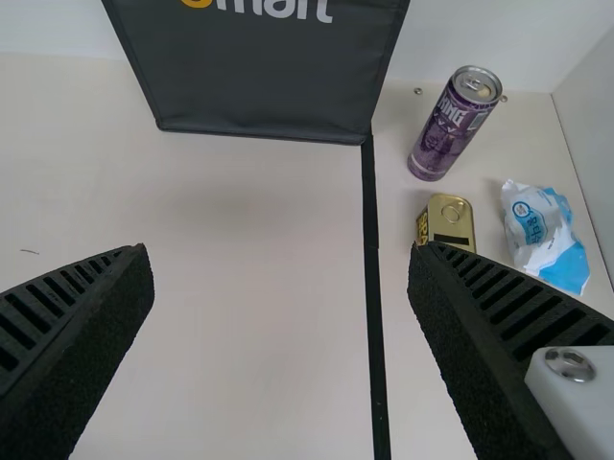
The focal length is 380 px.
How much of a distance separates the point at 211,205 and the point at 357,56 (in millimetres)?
249

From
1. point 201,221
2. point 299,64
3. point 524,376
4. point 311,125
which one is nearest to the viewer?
point 524,376

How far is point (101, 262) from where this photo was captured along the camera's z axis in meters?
0.098

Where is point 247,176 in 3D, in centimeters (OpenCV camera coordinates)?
(-8.1, -7.1, 50.4)

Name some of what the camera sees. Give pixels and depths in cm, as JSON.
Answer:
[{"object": "packet", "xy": [541, 230], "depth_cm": 44.6}]

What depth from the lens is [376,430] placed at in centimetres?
38.6

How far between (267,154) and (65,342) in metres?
0.467

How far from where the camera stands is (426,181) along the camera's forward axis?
523mm

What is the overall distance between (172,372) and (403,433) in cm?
25.0

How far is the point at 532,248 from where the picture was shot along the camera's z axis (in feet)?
1.410

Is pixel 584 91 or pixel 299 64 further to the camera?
pixel 584 91

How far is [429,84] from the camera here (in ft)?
1.989

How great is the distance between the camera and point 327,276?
0.453 meters

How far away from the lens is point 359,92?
460 millimetres

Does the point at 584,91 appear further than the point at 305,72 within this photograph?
Yes

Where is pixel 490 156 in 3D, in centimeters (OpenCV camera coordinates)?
(27.0, -10.8, 55.3)

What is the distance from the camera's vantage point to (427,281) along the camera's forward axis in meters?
0.100

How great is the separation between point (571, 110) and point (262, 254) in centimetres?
51.8
